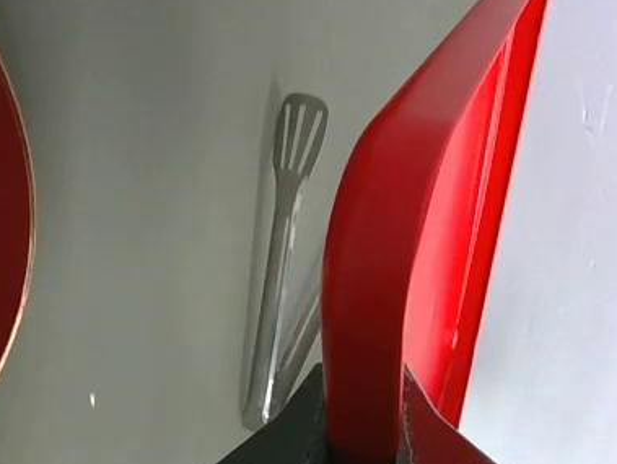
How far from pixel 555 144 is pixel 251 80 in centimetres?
50.2

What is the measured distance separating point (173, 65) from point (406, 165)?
1.038 ft

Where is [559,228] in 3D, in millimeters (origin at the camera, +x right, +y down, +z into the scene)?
(323, -4, 801)

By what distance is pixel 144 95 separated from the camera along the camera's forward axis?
0.371m

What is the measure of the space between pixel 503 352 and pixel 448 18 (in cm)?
44.9

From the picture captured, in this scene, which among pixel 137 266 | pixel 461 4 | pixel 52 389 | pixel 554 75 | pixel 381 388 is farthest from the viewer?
pixel 554 75

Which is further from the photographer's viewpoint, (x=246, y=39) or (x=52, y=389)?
(x=246, y=39)

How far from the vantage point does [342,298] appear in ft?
0.293

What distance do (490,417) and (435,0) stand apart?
1.837ft

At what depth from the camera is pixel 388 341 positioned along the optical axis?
0.293ft

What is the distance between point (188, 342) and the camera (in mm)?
444

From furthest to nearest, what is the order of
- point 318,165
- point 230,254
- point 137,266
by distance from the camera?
point 318,165, point 230,254, point 137,266

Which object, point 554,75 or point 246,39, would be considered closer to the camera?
point 246,39

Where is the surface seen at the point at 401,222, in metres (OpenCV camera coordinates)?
(0.013, -0.001, 0.088)

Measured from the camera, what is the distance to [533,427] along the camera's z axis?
2.743ft

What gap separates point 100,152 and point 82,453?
7.17 inches

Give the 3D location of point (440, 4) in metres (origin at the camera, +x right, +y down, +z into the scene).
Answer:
(0.131, -0.223, 0.640)

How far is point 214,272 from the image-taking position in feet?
1.478

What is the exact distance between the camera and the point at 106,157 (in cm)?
35.8

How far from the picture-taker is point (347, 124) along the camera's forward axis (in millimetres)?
550

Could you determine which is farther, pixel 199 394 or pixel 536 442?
pixel 536 442

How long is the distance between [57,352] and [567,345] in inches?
26.02

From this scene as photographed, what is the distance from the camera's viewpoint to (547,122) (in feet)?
2.632
